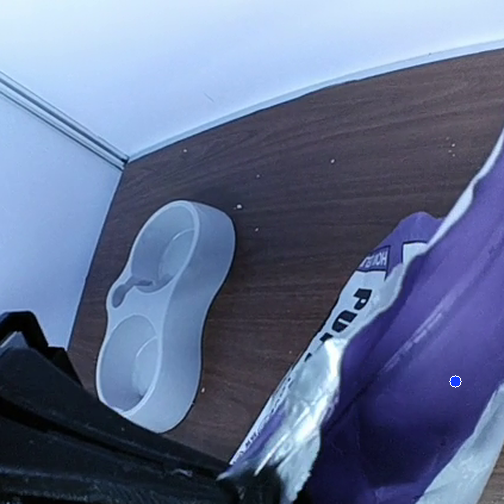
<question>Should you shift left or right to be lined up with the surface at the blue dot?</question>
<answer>right</answer>
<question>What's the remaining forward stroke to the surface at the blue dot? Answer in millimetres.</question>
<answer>13</answer>
